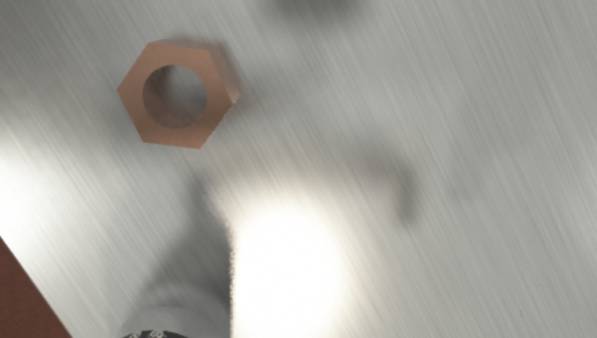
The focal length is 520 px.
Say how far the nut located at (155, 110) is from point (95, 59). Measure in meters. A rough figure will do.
0.03 m
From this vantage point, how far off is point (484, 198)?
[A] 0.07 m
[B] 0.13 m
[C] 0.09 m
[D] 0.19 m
D
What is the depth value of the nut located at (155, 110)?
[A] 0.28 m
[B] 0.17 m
B
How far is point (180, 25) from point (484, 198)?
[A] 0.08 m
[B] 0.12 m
B
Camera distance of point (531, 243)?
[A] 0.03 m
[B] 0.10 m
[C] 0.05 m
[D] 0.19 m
D
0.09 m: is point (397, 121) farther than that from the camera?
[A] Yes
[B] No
A
